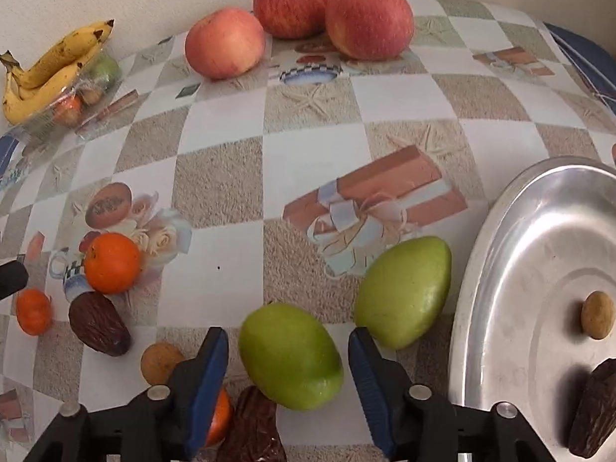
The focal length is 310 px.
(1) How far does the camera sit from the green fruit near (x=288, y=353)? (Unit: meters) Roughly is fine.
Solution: 0.11 meters
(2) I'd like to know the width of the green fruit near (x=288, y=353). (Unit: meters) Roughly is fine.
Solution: 0.04 meters
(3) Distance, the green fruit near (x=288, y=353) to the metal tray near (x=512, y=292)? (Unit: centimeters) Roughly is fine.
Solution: 12 centimeters
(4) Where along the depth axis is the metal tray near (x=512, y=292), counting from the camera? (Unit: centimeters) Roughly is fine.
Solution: 13 centimeters
